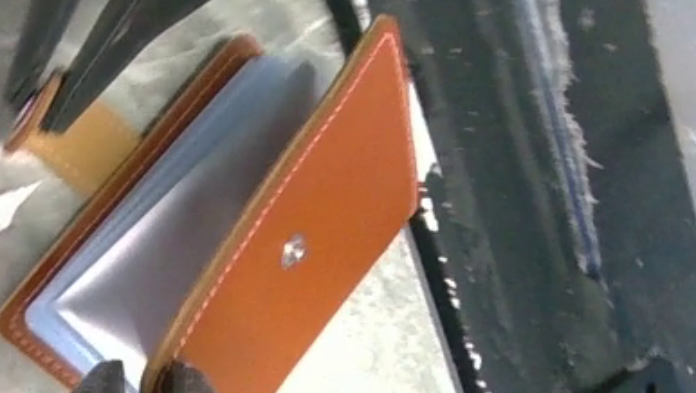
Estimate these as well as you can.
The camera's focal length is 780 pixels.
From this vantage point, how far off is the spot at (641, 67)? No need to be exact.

Around 31 centimetres

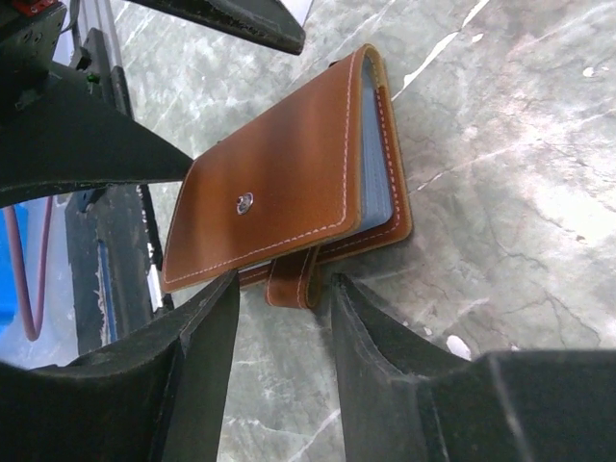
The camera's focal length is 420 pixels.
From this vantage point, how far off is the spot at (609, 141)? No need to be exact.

Around 10 centimetres

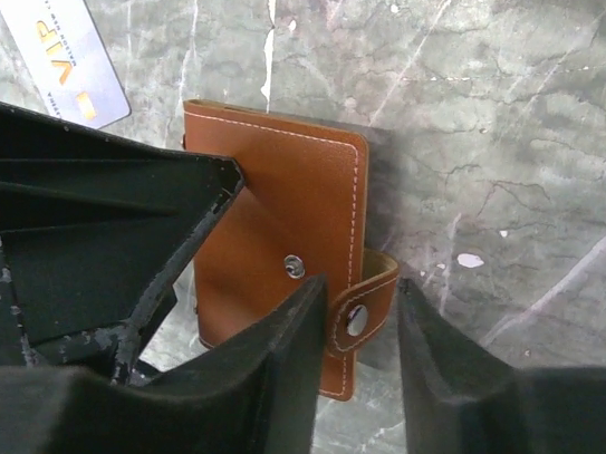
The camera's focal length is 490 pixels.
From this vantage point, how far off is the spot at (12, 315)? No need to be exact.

Around 10 centimetres

